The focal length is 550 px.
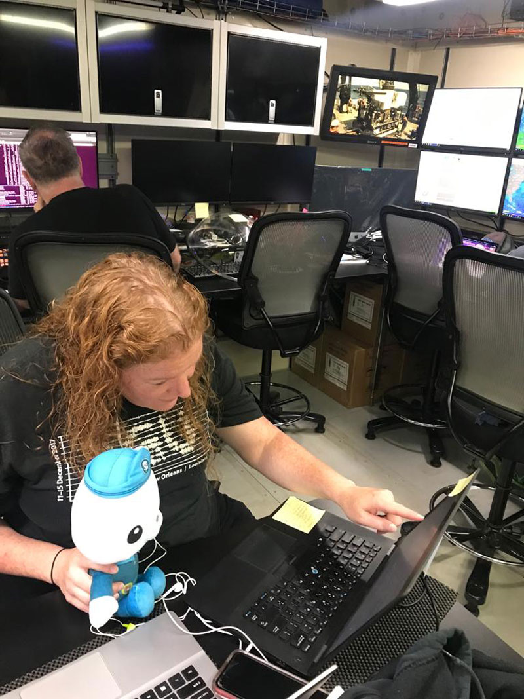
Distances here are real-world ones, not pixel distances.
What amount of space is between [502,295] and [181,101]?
175 centimetres

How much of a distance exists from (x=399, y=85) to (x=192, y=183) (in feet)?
4.57

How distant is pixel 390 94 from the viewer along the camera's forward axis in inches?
126

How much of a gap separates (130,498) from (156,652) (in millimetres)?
250

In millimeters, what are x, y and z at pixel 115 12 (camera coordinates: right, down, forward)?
(-615, -1418, 2324)

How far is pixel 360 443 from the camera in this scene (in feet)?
8.90

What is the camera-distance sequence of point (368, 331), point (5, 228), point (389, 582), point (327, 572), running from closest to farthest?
point (389, 582) → point (327, 572) → point (5, 228) → point (368, 331)

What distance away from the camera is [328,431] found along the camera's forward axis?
2.82 metres

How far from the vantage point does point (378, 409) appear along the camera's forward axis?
3.08 m

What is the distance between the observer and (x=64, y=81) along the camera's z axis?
233 centimetres

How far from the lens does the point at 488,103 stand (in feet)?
10.1

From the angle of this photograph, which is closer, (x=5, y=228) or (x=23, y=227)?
(x=23, y=227)

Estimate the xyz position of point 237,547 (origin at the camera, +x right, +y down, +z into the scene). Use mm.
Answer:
(-42, 338, 941)

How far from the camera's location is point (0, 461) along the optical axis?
2.82 feet

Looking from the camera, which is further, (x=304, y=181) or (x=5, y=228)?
(x=304, y=181)

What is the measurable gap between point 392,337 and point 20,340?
7.80 ft

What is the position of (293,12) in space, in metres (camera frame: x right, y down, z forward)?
(0.17, -1.79, 2.93)

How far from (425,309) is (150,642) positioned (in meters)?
2.06

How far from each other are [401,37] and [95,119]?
212 centimetres

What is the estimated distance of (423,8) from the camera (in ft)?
11.2

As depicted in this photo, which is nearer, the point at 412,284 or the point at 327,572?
the point at 327,572

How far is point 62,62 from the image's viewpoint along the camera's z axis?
2.30 meters

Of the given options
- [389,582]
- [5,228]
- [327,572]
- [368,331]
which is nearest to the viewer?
[389,582]
